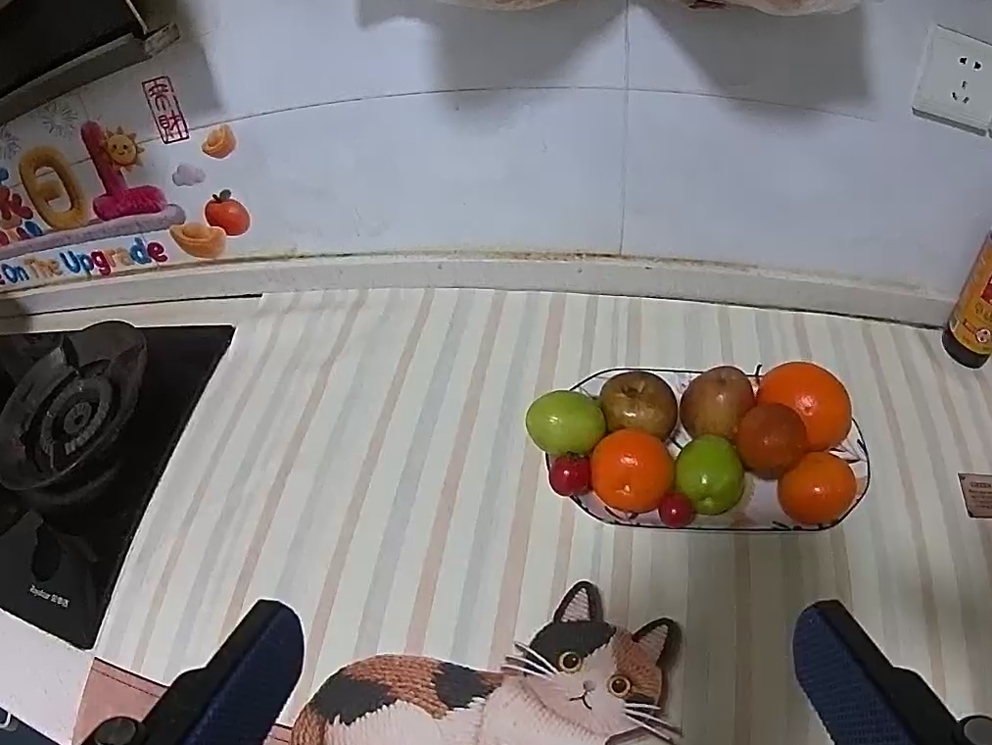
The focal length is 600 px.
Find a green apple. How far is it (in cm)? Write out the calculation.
Pixel: (565, 420)
Edge pixels: (525, 422), (605, 422)
Apparent size = 605 − 525 = 80 px
Physical size ≈ 6.1 cm
Depth = focal length × physical size / apparent size = 600 × 6.1 / 80 = 45.8 cm
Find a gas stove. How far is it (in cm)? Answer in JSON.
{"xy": [64, 450], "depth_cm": 50.6}
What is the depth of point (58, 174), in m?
0.532
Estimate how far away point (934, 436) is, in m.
0.506
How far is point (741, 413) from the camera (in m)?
0.460
